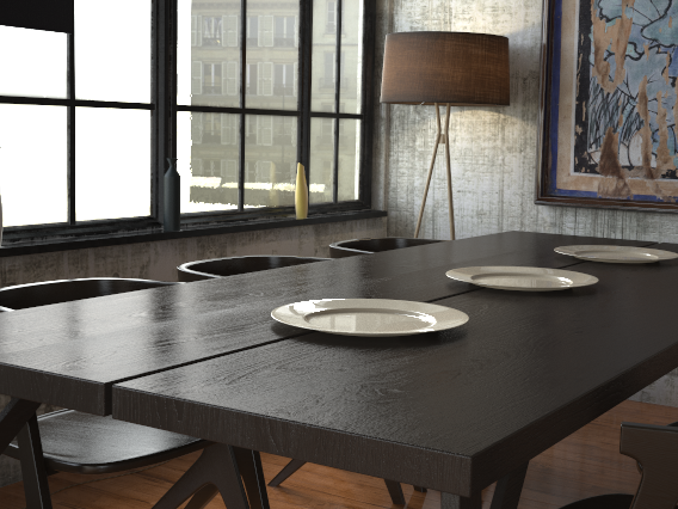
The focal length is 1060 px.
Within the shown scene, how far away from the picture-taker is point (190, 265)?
405 centimetres

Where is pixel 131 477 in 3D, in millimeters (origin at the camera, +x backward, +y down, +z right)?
(-4624, 957, -888)

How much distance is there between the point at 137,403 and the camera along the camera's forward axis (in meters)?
2.09

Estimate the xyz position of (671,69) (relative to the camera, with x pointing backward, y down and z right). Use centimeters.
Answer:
(-570, -101, 182)

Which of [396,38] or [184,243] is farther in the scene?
[396,38]

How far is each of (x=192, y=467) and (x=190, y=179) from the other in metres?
2.14

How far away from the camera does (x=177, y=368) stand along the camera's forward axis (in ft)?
7.45

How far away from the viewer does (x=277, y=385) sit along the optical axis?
2137mm

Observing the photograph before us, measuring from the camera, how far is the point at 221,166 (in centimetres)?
563

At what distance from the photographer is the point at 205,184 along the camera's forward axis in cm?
554

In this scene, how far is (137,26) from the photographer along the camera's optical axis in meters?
5.04

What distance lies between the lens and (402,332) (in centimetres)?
258

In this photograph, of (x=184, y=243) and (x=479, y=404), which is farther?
(x=184, y=243)

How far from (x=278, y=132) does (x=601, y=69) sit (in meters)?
1.86

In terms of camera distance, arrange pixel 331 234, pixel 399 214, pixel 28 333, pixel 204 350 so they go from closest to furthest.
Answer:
pixel 204 350 → pixel 28 333 → pixel 331 234 → pixel 399 214

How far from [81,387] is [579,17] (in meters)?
4.55

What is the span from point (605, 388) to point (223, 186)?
146 inches

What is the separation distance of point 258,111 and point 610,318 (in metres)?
3.25

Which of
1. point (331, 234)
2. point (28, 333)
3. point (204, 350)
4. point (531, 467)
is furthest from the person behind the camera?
point (331, 234)

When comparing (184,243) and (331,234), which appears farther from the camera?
(331,234)

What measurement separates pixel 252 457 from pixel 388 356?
1388 mm

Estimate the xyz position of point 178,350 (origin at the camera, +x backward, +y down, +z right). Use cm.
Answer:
(-245, 22, -37)

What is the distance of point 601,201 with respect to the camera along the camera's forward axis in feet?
19.4
